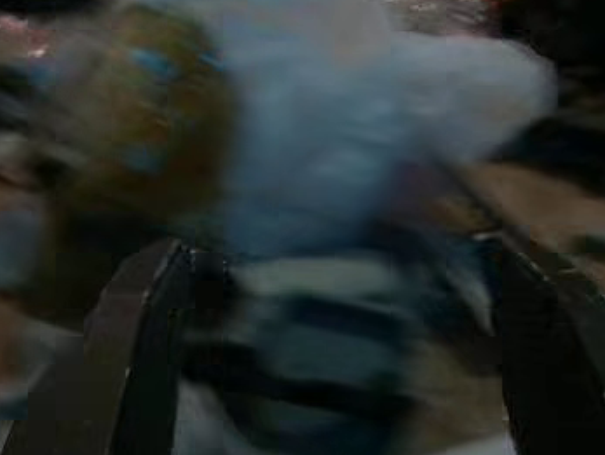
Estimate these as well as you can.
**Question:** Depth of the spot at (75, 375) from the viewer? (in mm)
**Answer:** approximately 77 millimeters

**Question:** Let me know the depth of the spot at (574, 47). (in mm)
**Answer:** approximately 513 millimeters

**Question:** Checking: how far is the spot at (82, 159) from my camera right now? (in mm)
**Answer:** approximately 274 millimeters

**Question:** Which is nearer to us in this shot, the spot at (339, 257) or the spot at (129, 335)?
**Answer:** the spot at (129, 335)

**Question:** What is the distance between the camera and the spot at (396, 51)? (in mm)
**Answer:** approximately 300 millimeters

